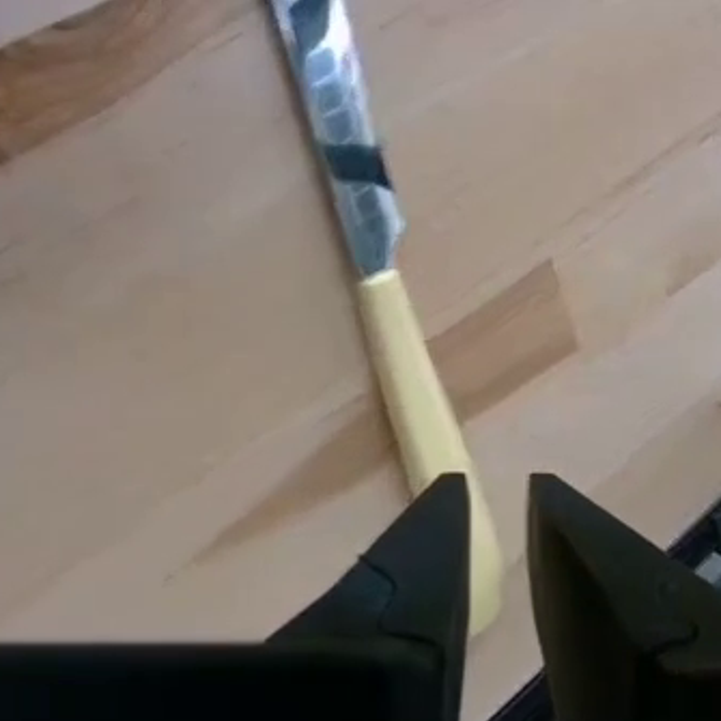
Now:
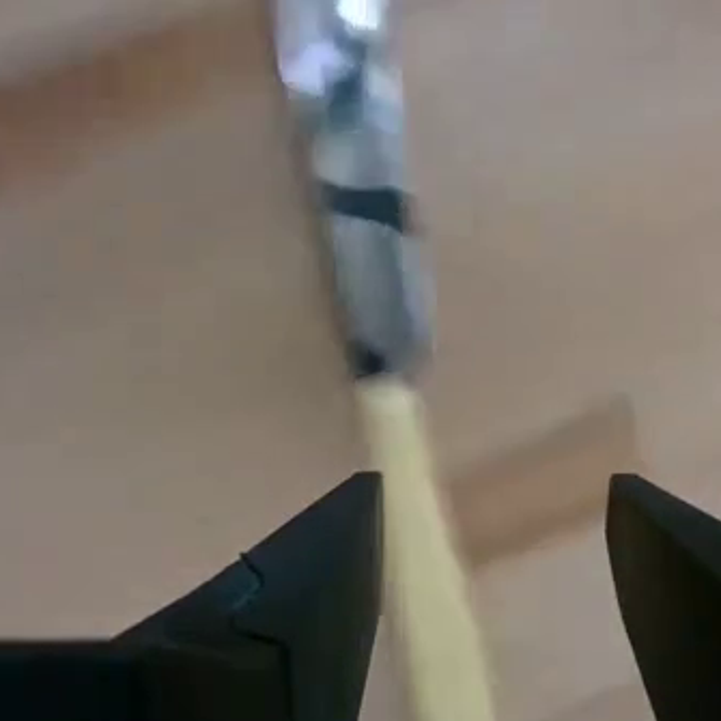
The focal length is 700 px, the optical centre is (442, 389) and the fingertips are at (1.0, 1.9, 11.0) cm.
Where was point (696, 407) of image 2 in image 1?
[601, 262]
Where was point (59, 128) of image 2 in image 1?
[97, 74]
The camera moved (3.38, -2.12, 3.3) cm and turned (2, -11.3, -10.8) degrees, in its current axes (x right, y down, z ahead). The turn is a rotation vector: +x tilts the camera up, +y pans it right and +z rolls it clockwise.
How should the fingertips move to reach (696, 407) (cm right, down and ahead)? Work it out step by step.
Match in image 1: (601, 262)
Lens distortion: small
Corrected for the turn = (601, 262) rotated by (-2, 11.3, 10.8) degrees = (774, 327)
Parallax in y = 327 - 407 = -80 px
Pixels from centre = 327 - 389 = -62 px
Depth = (focal length · move down - pixels from centre · move ahead) / parallax = (700 · (-2.12) - (-62) · 3.3) / (-80) = (-1484 - (-204.6)) / (-80) = -1279.4 / (-80) = 16.0 cm
Right of the camera = (x - centre x) · depth / focal length = (696 - 442) · 16.0 / 700 = 5.8 cm
Down from the camera = (y - centre y) · depth / focal length = (407 - 389) · 16.0 / 700 = 0.4 cm
From the fingertips = (right, down, depth) - fingertips = (5.8, 0.4, 16.0) - (1.0, 1.9, 11.0) = (4.8, -1.5, 5.0) cm
If I closed now, would that point be between the fingertips? no
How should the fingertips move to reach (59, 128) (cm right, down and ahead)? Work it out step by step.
Match in image 1: (97, 74)
Lens distortion: small
Corrected for the turn = (97, 74) rotated by (-2, 11.3, 10.8) degrees = (314, 80)
Parallax in x = 314 - 59 = 255 px
Pixels from centre = 314 - 442 = -128 px
Depth = (focal length · move right - pixels from centre · move ahead) / parallax = (700 · 3.38 - (-128) · 3.3) / 255 = (2366 - (-422.4)) / 255 = 2788.4 / 255 = 10.9 cm
Right of the camera = (x - centre x) · depth / focal length = (59 - 442) · 10.9 / 700 = -6.0 cm
Down from the camera = (y - centre y) · depth / focal length = (128 - 389) · 10.9 / 700 = -4.1 cm
From the fingertips = (right, down, depth) - fingertips = (-6.0, -4.1, 10.9) - (1.0, 1.9, 11.0) = (-7.0, -6.0, -0.1) cm
If I closed now, would that point be between the fingertips? no
